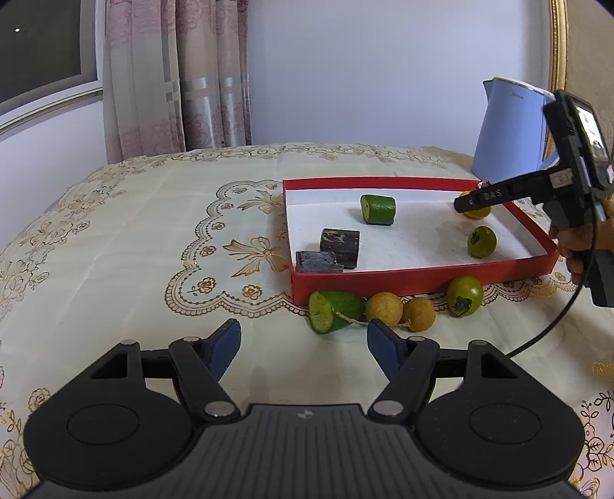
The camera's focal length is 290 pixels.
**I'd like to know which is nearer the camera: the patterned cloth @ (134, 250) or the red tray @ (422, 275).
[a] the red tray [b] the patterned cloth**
a

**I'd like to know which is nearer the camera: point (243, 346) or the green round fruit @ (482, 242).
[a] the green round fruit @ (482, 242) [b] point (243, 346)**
b

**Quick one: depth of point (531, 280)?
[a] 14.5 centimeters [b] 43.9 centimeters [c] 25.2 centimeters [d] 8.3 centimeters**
c

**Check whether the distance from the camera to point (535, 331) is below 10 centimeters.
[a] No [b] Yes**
a

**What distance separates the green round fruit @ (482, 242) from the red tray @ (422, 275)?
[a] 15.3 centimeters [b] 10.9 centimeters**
b

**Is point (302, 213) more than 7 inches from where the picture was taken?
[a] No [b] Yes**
b

